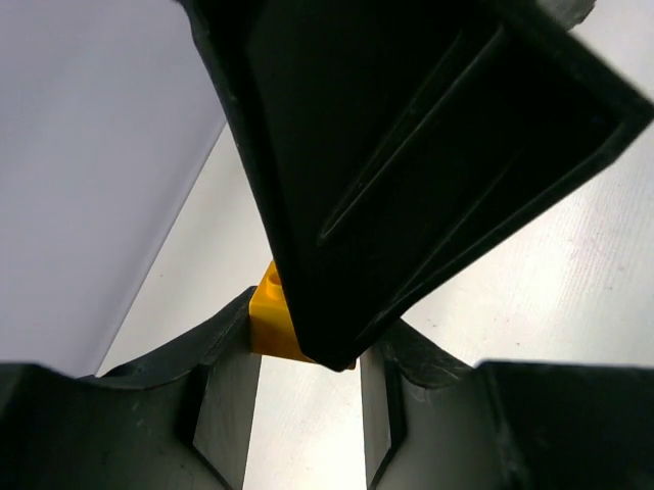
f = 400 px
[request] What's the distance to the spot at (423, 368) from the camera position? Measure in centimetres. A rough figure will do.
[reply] 8cm.
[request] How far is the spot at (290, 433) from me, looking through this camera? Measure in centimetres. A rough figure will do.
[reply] 38cm.
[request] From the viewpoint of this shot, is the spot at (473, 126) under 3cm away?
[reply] No.
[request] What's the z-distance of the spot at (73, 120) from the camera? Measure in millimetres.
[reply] 509mm.
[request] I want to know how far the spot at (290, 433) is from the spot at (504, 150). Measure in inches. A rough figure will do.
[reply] 15in.
